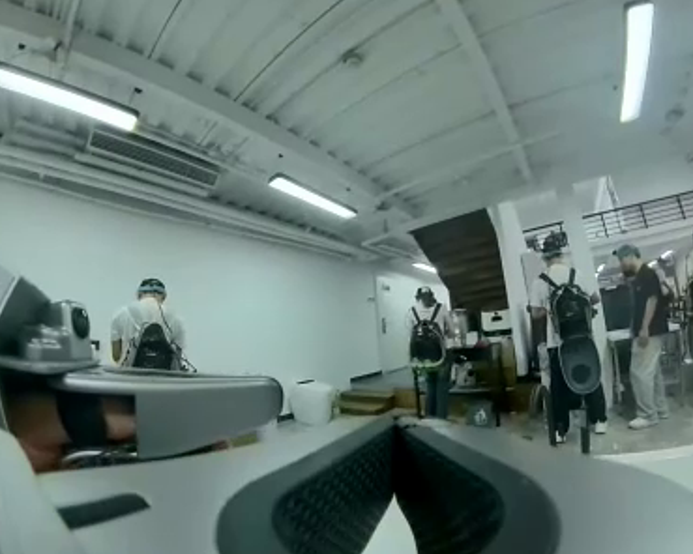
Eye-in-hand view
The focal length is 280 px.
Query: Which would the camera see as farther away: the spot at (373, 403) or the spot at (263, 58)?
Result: spot at (373, 403)
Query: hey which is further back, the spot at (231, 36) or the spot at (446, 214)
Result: spot at (446, 214)
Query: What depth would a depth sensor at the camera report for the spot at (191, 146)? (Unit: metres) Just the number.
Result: 2.31
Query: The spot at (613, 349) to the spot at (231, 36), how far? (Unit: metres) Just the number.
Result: 4.02
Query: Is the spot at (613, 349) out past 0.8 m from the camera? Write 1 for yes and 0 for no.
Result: 1
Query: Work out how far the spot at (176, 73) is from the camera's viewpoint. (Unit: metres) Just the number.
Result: 1.58
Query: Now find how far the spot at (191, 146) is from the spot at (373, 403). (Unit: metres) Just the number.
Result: 3.64
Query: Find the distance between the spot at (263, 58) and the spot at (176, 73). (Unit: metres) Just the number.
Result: 0.62
